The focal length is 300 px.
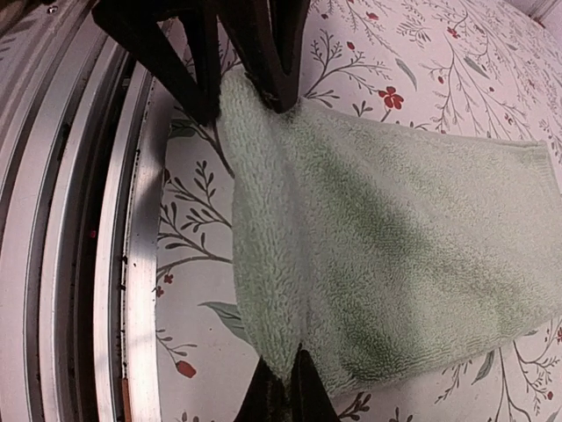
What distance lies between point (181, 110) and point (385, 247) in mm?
122

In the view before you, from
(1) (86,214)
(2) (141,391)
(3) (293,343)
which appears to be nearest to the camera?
(3) (293,343)

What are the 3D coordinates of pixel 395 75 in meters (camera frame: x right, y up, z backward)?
(0.080, 0.094, -0.187)

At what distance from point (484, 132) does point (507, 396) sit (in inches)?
7.34

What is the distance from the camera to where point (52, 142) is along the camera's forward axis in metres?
0.125

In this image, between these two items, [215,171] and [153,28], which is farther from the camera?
[215,171]

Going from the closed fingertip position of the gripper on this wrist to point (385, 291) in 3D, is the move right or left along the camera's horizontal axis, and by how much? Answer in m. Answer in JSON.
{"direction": "right", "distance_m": 0.043}

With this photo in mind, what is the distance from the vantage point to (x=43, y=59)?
0.140m

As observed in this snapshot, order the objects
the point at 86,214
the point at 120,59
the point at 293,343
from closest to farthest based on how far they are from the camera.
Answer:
the point at 293,343 → the point at 86,214 → the point at 120,59

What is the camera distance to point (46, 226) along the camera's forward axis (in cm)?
11.3

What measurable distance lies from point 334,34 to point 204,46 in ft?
0.347

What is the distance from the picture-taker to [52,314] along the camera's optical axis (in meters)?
0.100

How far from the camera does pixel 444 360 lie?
0.375 feet

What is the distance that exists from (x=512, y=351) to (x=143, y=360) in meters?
0.207

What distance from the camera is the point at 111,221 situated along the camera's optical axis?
13.6 cm

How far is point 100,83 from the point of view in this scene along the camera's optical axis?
0.143 m

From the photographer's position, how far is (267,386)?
2.77 inches

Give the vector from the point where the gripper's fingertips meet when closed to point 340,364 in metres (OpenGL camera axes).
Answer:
(0.022, -0.011, -0.017)

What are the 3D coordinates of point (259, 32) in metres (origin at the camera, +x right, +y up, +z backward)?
(-0.008, 0.057, -0.086)

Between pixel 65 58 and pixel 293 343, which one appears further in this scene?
pixel 65 58

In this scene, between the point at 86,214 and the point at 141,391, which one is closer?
the point at 141,391

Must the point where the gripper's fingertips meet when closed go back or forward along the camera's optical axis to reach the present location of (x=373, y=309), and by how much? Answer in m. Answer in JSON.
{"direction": "forward", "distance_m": 0.023}

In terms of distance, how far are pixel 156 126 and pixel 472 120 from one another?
21.8 centimetres

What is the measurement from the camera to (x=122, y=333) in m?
0.127

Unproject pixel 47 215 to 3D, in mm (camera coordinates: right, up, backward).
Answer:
(-114, -3, -115)

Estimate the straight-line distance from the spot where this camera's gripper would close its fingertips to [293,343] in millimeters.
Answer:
14

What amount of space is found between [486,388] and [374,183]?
0.137 m
